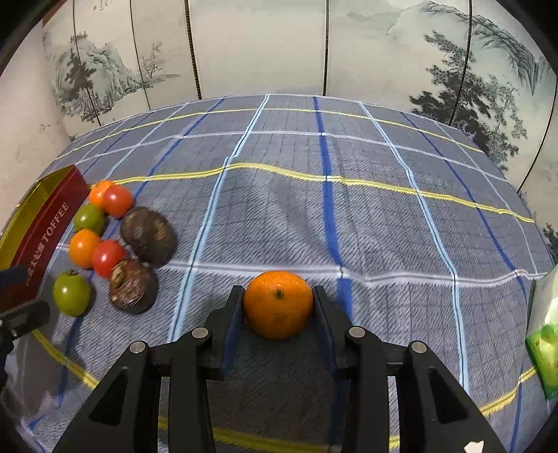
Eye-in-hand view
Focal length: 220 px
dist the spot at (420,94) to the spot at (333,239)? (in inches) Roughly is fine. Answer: around 30 inches
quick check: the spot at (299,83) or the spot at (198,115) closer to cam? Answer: the spot at (198,115)
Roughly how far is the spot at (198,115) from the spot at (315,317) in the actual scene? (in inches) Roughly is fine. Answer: around 16 inches
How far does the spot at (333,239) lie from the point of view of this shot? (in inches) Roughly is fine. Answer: around 6 inches
